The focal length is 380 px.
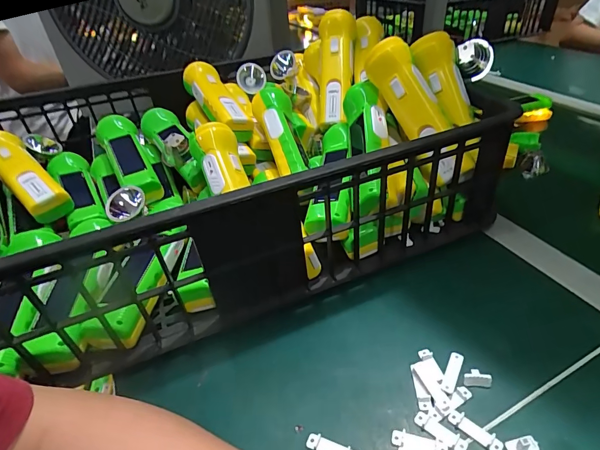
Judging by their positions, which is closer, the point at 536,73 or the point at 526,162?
the point at 526,162

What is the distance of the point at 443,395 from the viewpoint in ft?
0.906

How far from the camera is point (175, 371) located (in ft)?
1.072

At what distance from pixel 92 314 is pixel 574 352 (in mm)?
385

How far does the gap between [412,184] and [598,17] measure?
132.3 cm

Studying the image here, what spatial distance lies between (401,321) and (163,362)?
0.696 ft

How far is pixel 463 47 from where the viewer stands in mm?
420

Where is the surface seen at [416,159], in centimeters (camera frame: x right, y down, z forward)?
(10.7, -6.0, 34.1)

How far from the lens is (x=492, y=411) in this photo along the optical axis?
0.267m

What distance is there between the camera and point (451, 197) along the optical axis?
39.0 centimetres

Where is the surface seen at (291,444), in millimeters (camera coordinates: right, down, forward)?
(-5, 155, 268)

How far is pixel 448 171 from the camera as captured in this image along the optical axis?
14.98 inches

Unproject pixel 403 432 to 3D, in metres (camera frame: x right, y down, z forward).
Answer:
(0.073, 0.146, 0.262)

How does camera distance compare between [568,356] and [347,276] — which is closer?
[568,356]

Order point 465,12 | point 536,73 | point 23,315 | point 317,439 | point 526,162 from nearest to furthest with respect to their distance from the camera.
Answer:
point 317,439
point 23,315
point 526,162
point 536,73
point 465,12

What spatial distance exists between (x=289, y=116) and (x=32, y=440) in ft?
1.303

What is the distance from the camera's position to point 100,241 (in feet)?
0.876

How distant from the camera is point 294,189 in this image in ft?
0.976

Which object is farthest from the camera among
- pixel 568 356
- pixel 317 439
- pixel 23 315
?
pixel 23 315

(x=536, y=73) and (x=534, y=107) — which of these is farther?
(x=536, y=73)

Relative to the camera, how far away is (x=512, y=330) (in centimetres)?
32.0

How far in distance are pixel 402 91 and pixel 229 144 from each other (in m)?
0.199

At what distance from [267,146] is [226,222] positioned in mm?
237
